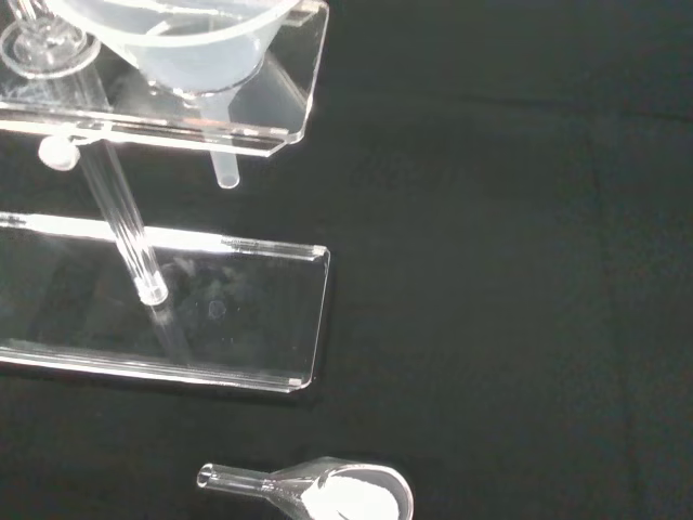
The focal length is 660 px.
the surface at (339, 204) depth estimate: 17.5 in.
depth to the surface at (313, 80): 9.3 in.
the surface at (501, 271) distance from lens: 16.5 in.
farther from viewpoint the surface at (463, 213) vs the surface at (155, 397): The surface at (463, 213).
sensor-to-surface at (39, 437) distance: 13.6 in.
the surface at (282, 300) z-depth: 15.7 in.
